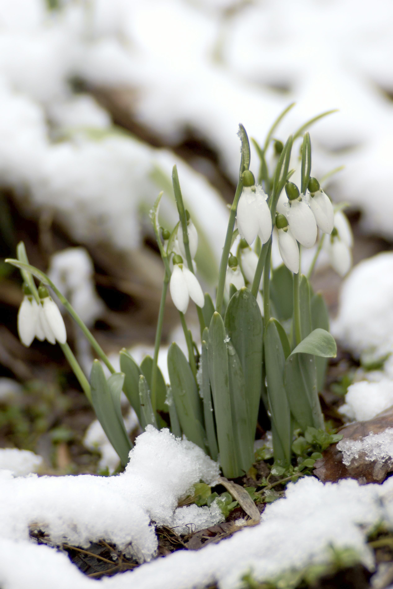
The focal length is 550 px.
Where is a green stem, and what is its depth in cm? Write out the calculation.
Position in the image: (185, 235)
Opposite edges: (173, 166), (201, 336)
Span in the image = √((201 - 173)² + (336 - 166)²) = 172 px
Physical span ≈ 6.1 cm
Distance = focal length · physical span / span in the image = 550 · 6.1 / 172 = 19.5 cm
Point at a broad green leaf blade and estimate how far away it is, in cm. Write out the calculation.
Position in the image: (221, 396)
Opposite edges: (213, 314), (230, 477)
Span in the image = √((230 - 213)² + (477 - 314)²) = 164 px
Physical span ≈ 6.0 cm
Distance = focal length · physical span / span in the image = 550 · 6.0 / 164 = 20.1 cm
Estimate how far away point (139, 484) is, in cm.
19.8
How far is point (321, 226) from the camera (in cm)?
18.0
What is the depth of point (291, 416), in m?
0.214
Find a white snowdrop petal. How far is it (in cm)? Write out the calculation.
Position in the image: (247, 215)
Opposite edges: (246, 186), (248, 243)
Span in the image = √((248 - 246)² + (243 - 186)²) = 57 px
Physical span ≈ 1.8 cm
Distance = focal length · physical span / span in the image = 550 · 1.8 / 57 = 17.4 cm
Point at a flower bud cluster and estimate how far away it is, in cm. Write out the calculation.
Position in the image: (40, 319)
Opposite edges: (25, 287), (50, 343)
Span in the image = √((50 - 25)² + (343 - 287)²) = 61 px
Physical span ≈ 2.3 cm
Distance = focal length · physical span / span in the image = 550 · 2.3 / 61 = 20.7 cm
